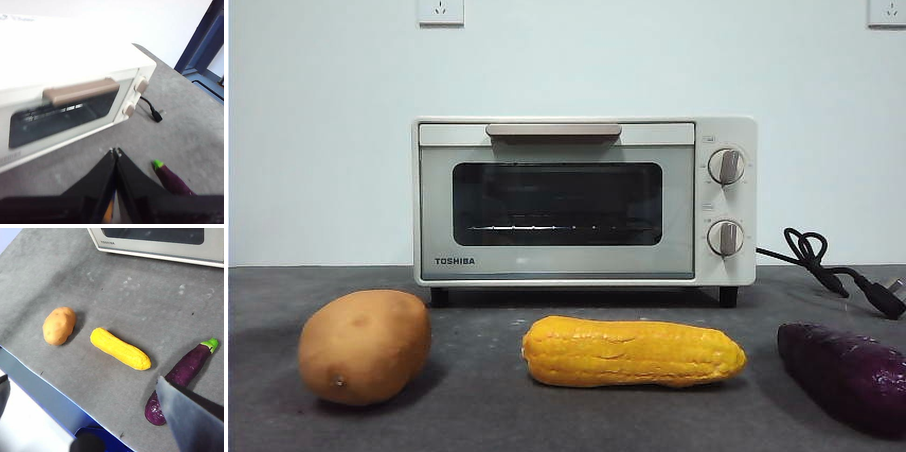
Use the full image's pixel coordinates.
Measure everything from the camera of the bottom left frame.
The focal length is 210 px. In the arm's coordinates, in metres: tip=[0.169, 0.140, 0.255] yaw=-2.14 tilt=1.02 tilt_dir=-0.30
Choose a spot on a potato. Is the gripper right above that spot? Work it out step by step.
Potato: at (59, 325)
Spot straight below the gripper: (144, 440)
Gap right in the picture ≈ -0.136 m
Gap up in the picture ≈ 0.218 m
Picture right, in the arm's axes = (cos(yaw), sin(yaw)) = (cos(-2.14), sin(-2.14)) = (-0.539, -0.842)
Picture up, in the arm's axes = (-sin(yaw), cos(yaw)) = (0.842, -0.539)
Move = gap right × picture right + gap up × picture up = -0.136 × (-0.539, -0.842) + 0.218 × (0.842, -0.539) = (0.257, -0.003) m
Target = tip + move = (0.169, 0.140) + (0.257, -0.003) = (0.426, 0.137) m
Length of the move = √(0.257² + (-0.003)²) = 0.257 m
Lined up (within 0.02 m)? 0.257 ≥ 0.02, so no
